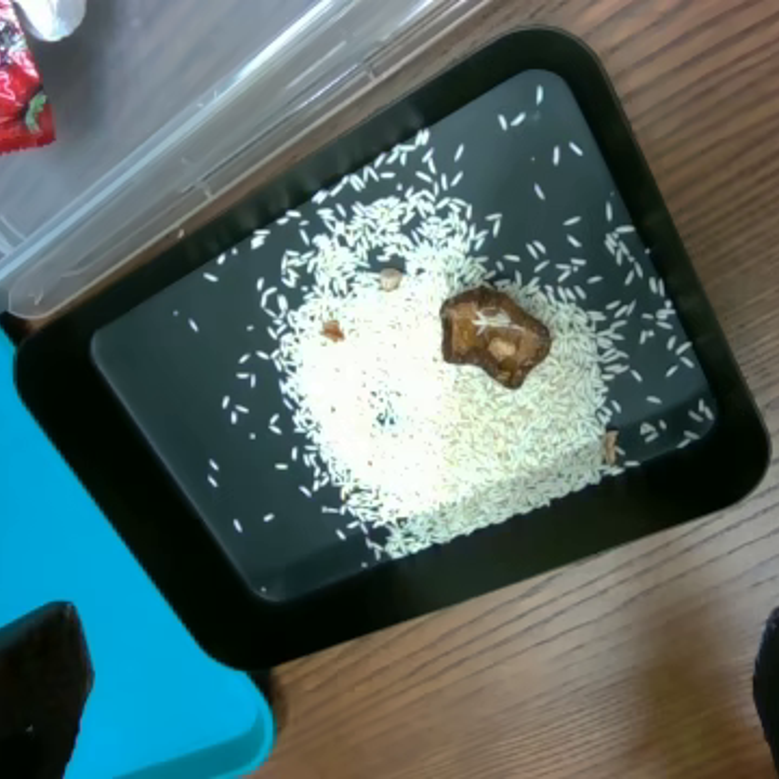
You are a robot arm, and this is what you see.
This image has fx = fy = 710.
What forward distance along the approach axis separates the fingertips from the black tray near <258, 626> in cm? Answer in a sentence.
The forward offset of the black tray near <258, 626> from the gripper's fingertips along the approach axis is 20 cm.
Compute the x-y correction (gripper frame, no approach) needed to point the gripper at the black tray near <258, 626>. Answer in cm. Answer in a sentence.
Aligning the claw with the black tray near <258, 626> in the gripper's frame takes 8 cm to the left and 19 cm down.
